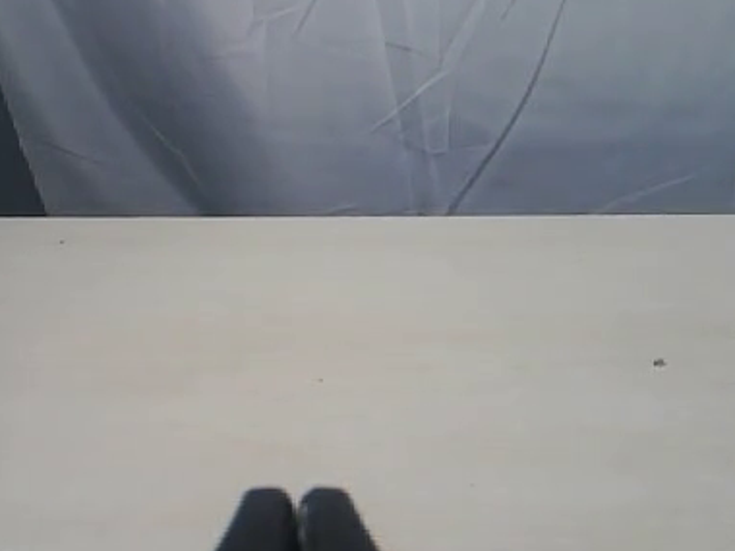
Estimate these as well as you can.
The additional distance from the camera to the surface at x=621, y=86, beyond the surface at x=726, y=296, is 17.0 cm.
The additional distance from the camera to the surface at x=235, y=329, beyond the surface at x=95, y=519, is 14.3 cm.
The additional distance from the camera to the surface at x=581, y=35, beyond the surface at x=167, y=356, is 22.9 cm.
The surface at x=132, y=62 appears at a camera distance of 79.8 cm.
The direct distance between the surface at x=621, y=86 and the surface at x=581, y=35 works out to 5.1 cm.
